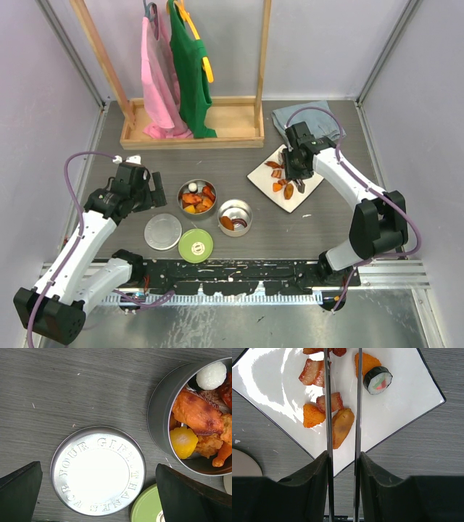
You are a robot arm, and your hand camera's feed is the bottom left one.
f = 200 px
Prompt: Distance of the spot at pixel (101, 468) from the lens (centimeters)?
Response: Maybe 26.1 centimeters.

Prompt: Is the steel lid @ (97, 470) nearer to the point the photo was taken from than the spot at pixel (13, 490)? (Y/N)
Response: N

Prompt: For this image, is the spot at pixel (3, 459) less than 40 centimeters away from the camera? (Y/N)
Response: Y

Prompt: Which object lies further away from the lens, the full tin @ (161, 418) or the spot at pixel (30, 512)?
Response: Farther: the full tin @ (161, 418)

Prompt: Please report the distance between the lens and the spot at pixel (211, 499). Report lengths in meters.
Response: Around 0.082 meters.

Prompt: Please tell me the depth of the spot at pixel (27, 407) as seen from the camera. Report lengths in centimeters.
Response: Around 23.8 centimeters.

